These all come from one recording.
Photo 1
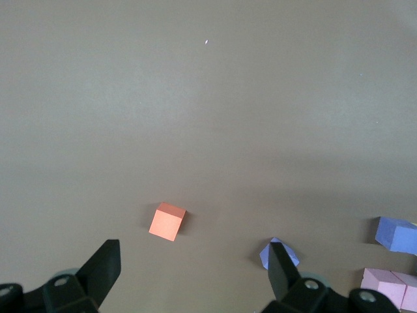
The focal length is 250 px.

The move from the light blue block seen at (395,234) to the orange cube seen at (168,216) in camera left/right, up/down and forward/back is 50.5 cm to the left, 3.5 cm up and 2.2 cm forward.
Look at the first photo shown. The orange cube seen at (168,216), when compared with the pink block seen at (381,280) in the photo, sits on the left.
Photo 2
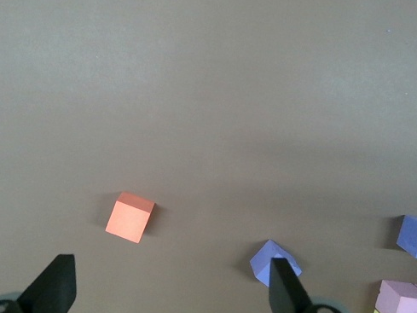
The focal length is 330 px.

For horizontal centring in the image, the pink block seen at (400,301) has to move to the left.
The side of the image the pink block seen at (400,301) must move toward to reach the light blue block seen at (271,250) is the left.
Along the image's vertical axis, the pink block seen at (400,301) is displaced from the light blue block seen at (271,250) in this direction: down.
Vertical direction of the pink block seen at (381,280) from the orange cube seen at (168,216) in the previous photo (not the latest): down
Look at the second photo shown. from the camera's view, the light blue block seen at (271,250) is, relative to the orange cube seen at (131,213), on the right.
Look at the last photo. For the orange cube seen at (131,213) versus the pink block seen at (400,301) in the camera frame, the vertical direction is up.
